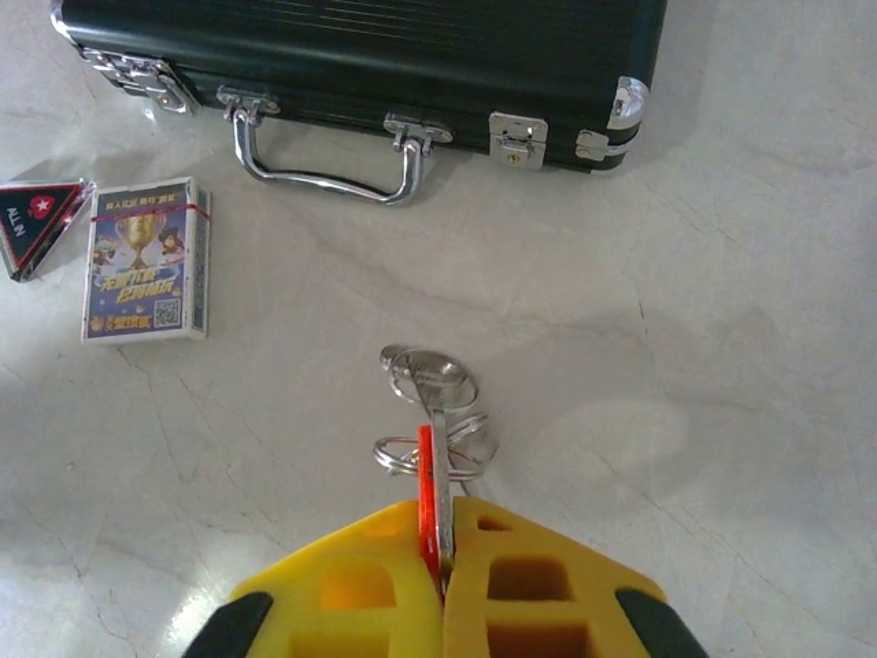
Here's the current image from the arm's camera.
Operator: need width of the card deck
Robot: About 0.063 m
Operator: Compare the depth of the card deck and the black case; which is closer to the camera?
Robot: The black case
Operator: What is the true 3D distance from the small red-black triangle at column 34, row 220 to the card deck at column 144, row 258?
Robot: About 0.086 m
